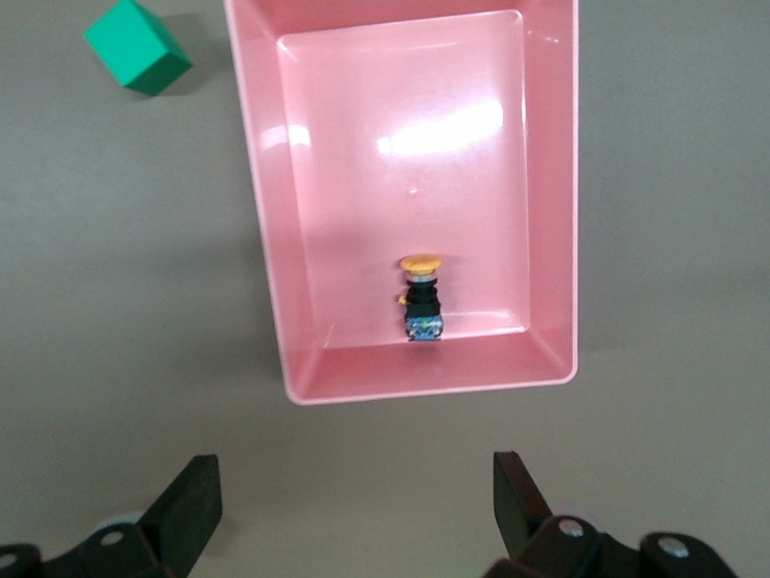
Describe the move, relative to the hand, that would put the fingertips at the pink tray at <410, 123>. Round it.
1 in right, 7 in up and 11 in forward

